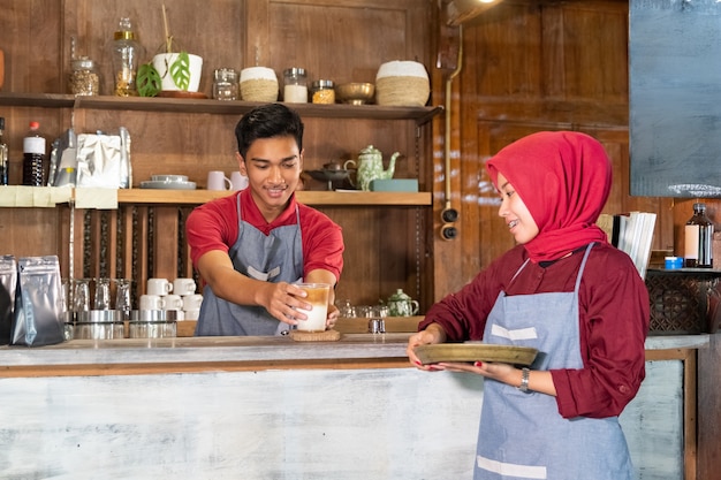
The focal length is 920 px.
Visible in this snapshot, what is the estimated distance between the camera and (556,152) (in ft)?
6.35

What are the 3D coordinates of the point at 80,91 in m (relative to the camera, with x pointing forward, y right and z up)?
(4.65, -1.41, 0.75)

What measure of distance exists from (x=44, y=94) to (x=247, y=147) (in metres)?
2.09

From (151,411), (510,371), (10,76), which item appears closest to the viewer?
(510,371)

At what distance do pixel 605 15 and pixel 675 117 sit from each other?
2.73m

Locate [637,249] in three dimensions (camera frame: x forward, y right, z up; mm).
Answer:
(2635, 790, -26)

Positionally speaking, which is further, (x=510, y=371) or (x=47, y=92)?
(x=47, y=92)

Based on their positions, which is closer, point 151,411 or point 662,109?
point 151,411

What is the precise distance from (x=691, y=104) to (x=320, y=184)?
247cm

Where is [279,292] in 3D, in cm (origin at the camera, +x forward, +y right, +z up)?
(241, -21, -14)

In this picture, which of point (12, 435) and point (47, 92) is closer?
point (12, 435)

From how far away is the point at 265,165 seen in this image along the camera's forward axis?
9.55ft

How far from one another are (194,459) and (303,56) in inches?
129

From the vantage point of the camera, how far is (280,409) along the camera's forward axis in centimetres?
235

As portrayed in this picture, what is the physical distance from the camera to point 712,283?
276 centimetres

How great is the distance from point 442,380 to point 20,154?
3.20 meters

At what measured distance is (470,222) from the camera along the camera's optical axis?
5266mm

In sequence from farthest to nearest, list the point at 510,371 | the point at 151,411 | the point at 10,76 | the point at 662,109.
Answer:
the point at 10,76, the point at 662,109, the point at 151,411, the point at 510,371

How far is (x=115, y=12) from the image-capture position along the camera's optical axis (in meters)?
4.93

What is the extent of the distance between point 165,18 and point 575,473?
11.9ft

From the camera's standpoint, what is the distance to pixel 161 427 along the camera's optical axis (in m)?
2.28

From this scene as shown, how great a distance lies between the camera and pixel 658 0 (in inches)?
120

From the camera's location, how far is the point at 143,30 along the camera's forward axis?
4.96m
